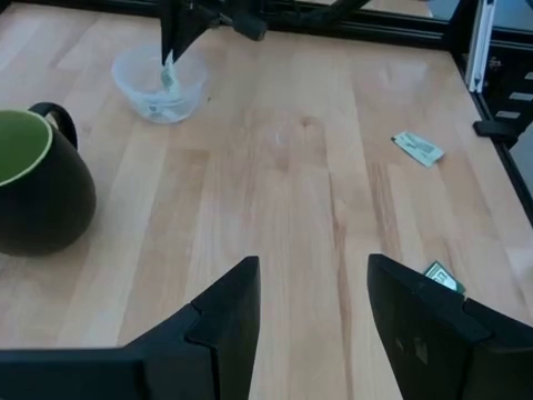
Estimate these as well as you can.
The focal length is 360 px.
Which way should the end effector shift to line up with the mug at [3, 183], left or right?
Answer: left
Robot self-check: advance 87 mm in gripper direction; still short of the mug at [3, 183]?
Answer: yes
